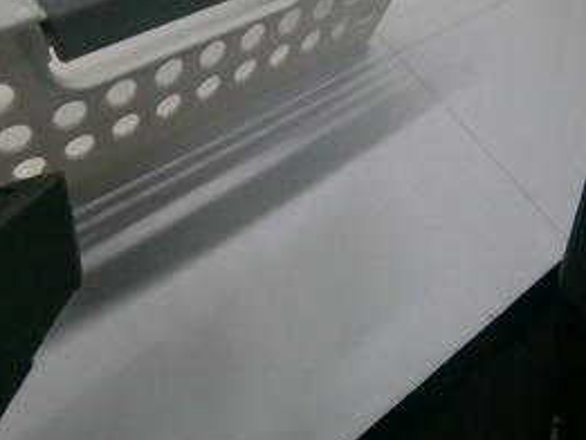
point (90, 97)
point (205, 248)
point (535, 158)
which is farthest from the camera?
point (535, 158)

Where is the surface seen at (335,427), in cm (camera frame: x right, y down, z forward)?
(1.2, 6.1, 14.1)

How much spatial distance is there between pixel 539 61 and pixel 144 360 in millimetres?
216

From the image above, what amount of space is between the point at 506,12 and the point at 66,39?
0.222 metres

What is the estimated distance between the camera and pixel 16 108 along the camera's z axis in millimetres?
112

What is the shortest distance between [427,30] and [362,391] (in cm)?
16.4

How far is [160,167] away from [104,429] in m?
0.084

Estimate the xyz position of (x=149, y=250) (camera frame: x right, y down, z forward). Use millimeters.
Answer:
(-46, 10, 154)

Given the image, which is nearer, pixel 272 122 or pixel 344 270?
pixel 344 270

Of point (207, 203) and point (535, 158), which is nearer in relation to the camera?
point (207, 203)

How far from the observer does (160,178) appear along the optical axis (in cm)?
16.6

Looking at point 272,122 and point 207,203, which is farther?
point 272,122

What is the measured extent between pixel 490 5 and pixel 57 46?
219mm

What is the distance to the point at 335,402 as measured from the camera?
14.4 cm

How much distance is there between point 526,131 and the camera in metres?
0.209

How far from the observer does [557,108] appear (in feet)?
0.719

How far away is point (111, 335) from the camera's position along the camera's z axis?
14.1 centimetres

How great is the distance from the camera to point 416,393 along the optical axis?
6.13 inches

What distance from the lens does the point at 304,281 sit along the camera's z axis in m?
0.160

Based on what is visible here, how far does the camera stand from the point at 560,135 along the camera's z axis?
8.35 inches

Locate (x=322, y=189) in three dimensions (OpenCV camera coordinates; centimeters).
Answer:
(1.0, -1.1, 17.6)

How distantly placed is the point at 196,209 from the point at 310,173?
4.4 cm

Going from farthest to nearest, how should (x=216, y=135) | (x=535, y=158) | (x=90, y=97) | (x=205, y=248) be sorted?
(x=535, y=158)
(x=216, y=135)
(x=205, y=248)
(x=90, y=97)
